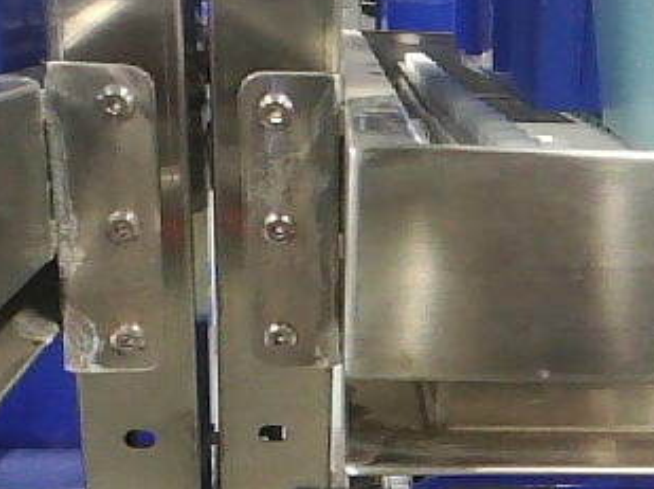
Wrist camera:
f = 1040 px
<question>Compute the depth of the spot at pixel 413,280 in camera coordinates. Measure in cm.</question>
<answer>29.6 cm</answer>
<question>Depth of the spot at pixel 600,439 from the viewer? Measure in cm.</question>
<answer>32.6 cm</answer>
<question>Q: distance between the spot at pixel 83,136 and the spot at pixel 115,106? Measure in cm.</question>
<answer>1.6 cm</answer>
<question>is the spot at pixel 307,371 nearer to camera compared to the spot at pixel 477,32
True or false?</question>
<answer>true</answer>
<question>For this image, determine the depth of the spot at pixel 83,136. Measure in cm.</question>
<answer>39.2 cm</answer>
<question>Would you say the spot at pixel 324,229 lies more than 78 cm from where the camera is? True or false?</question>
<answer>false</answer>
